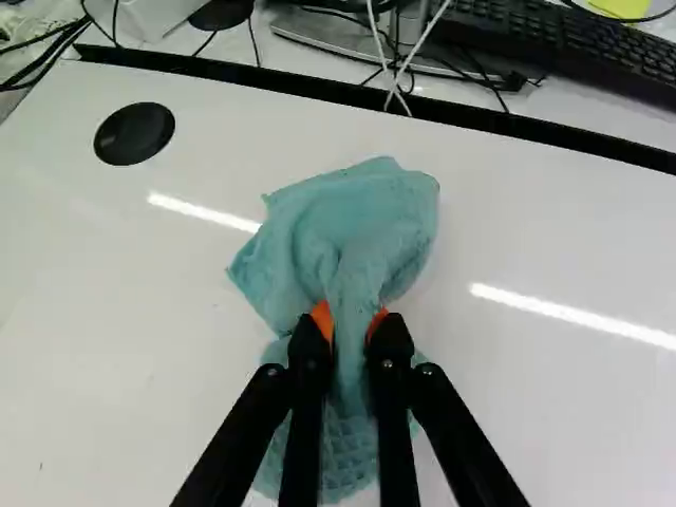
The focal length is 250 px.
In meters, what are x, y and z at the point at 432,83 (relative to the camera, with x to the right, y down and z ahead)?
(0.098, -0.205, 0.287)

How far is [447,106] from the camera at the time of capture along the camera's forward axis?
0.920 feet

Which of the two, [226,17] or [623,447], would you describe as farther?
[226,17]

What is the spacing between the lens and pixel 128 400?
18.7cm

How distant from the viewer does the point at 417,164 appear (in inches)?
10.14

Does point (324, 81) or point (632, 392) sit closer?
point (632, 392)

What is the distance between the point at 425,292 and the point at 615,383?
0.16m

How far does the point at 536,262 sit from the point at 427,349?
12.6 cm

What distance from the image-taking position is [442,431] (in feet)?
0.33

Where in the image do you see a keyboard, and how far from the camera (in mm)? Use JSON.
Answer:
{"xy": [549, 43], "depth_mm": 267}

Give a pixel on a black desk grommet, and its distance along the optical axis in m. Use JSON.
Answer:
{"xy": [133, 133], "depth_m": 0.271}

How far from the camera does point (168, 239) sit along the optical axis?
231 mm

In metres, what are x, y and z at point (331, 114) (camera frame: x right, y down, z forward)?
(-0.018, -0.165, 0.280)

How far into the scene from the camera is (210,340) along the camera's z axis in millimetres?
201

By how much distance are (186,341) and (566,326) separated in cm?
30.8

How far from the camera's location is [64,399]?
0.614 ft

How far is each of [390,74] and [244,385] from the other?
336 millimetres

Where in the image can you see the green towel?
[370, 226]

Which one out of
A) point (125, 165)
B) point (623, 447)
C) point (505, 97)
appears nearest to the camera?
point (623, 447)

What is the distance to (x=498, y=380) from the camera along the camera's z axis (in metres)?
0.19
